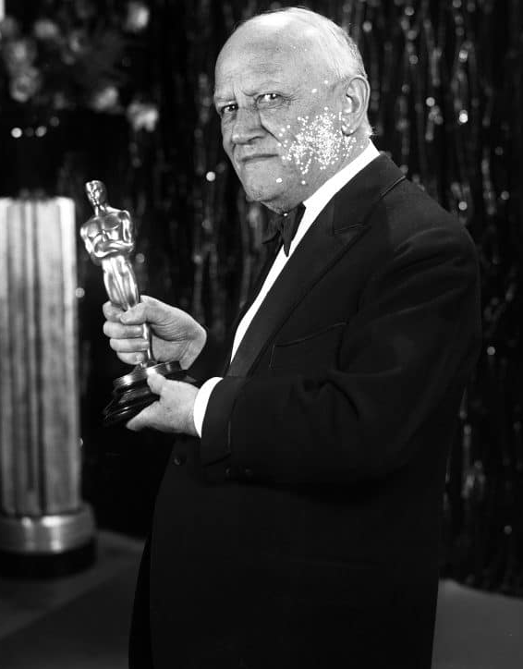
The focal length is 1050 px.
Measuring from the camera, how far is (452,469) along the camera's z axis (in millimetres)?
3569

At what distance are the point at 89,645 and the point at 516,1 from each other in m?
2.43

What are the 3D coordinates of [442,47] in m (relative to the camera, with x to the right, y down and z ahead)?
(0.60, -0.95, 3.44)

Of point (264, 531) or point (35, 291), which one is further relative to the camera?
point (35, 291)

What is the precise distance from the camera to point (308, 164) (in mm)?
1391

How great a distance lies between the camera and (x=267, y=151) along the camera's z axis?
1383 millimetres

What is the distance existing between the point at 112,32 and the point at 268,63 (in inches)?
95.2

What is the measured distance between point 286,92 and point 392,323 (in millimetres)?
343

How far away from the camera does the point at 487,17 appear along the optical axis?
338 cm

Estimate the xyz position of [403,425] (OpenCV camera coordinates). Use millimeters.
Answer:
(168, 108, 1246)

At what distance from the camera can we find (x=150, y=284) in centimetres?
398

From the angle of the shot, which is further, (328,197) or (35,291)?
(35,291)

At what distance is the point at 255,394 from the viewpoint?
129 centimetres

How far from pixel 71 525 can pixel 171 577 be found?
2.38 metres

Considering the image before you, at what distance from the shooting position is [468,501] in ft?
11.7

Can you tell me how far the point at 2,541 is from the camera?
378cm

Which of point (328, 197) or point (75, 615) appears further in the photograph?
point (75, 615)

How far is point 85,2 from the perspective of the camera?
3572 mm

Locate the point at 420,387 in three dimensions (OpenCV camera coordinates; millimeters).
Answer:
(190, 63, 1252)

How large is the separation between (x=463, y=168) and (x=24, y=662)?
6.78 feet

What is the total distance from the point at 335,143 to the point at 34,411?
2534 millimetres
